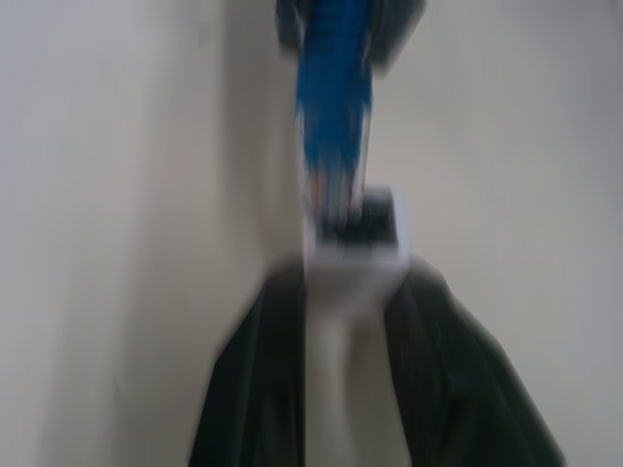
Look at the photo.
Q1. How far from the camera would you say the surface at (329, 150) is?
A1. 2.7 inches

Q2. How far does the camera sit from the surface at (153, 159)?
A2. 4.9 inches

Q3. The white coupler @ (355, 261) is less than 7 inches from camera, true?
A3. yes

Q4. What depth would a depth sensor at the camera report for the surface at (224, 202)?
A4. 4.7 inches

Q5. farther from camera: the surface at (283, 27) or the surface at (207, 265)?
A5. the surface at (207, 265)

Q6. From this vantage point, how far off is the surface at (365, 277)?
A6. 3.2 inches

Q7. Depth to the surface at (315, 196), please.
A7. 2.9 inches

